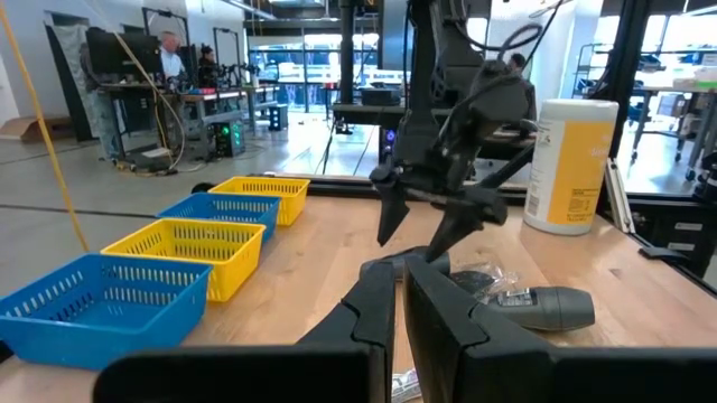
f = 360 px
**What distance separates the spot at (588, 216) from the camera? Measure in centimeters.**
about 57.8 centimeters

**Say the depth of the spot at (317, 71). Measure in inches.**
about 175.8 inches

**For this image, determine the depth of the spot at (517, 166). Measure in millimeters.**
about 723 millimeters

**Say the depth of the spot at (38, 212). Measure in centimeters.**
about 278.7 centimeters

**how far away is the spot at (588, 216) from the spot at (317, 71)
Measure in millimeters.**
about 4331 millimeters

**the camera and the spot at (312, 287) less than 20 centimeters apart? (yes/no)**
no

